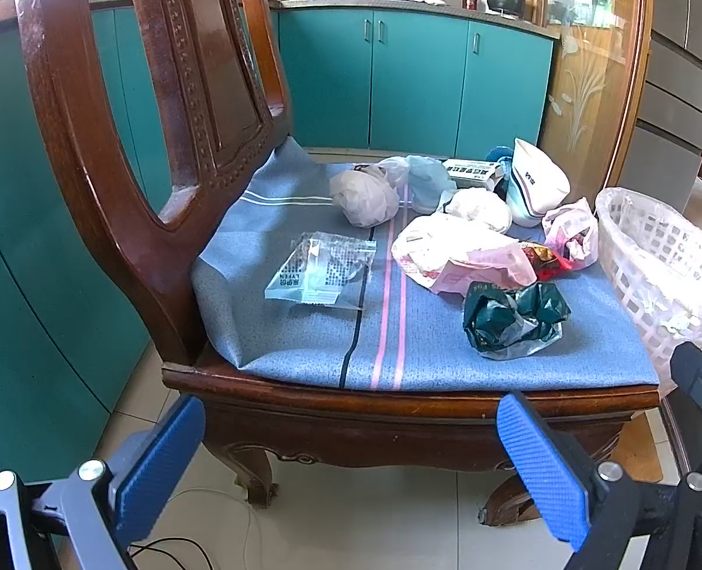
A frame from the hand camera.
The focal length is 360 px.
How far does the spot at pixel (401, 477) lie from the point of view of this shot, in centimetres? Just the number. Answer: 56.8
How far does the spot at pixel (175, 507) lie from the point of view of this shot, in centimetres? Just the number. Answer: 48.9
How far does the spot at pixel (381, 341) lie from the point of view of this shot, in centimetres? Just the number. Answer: 26.8
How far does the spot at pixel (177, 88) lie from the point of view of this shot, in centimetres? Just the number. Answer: 22.6
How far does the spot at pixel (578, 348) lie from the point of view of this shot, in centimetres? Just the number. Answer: 24.7
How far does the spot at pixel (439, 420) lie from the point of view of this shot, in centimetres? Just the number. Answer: 23.8
